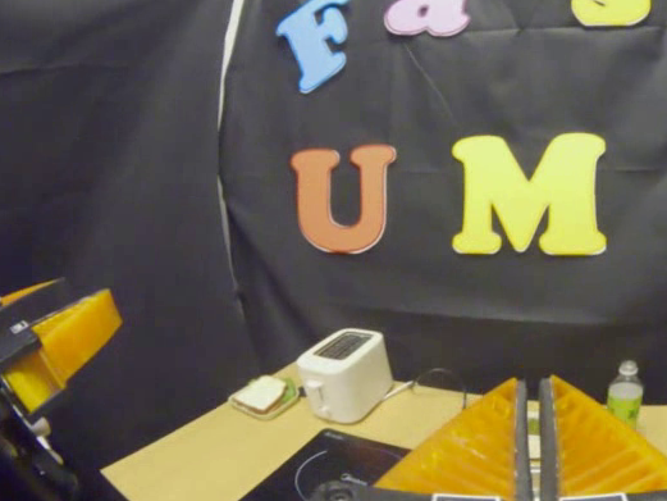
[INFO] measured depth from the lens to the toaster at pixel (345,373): 787 mm
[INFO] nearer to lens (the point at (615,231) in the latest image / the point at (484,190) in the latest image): The point at (615,231) in the latest image
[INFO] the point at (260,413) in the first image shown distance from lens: 821 mm
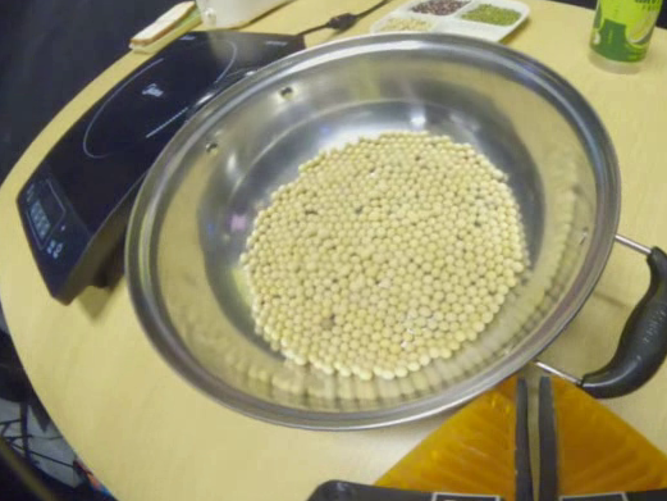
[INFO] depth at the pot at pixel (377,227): 249 mm
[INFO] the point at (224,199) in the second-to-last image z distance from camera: 1122 mm
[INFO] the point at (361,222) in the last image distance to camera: 255 mm
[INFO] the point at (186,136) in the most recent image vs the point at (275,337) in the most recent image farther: The point at (186,136) in the most recent image
